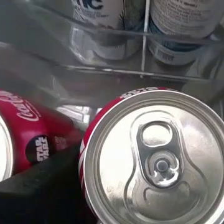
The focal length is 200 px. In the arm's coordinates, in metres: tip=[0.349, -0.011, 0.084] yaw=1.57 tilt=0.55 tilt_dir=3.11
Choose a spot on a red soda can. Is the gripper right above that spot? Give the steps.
Red soda can: at (160, 164)
Going straight down, the gripper lands at: (155, 149)
Gap right in the image ≈ -0.002 m
Gap up in the image ≈ -0.006 m
Image right, in the arm's axes = (cos(yaw), sin(yaw)) = (cos(1.57), sin(1.57)) = (0.001, 1.000)
Image up, in the arm's axes = (-sin(yaw), cos(yaw)) = (-1.000, 0.001)
Move = gap right · image right + gap up · image up = -0.002 · (0.001, 1.000) + (-0.006) · (-1.000, 0.001) = (0.006, -0.002) m
New position = tip + move = (0.349, -0.011) + (0.006, -0.002) = (0.355, -0.013) m
Distance to move = √(0.006² + (-0.002)²) = 0.006 m
Lined up (within 0.02 m)? 0.006 < 0.02, so yes
